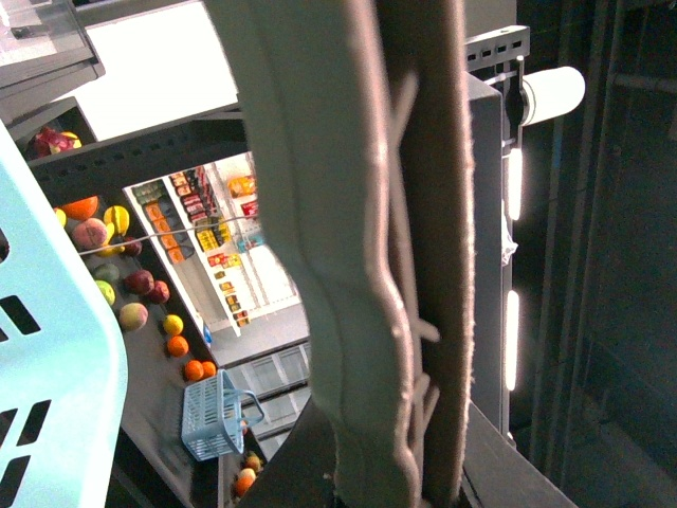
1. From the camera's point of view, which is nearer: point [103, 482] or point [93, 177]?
point [103, 482]
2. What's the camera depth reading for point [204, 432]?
approx. 135 centimeters
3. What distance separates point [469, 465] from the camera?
approx. 7 centimeters
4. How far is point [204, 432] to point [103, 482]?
approx. 130 centimeters
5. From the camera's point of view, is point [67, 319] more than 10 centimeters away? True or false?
true
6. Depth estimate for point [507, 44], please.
approx. 61 centimeters
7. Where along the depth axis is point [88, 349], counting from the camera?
approx. 24 centimeters
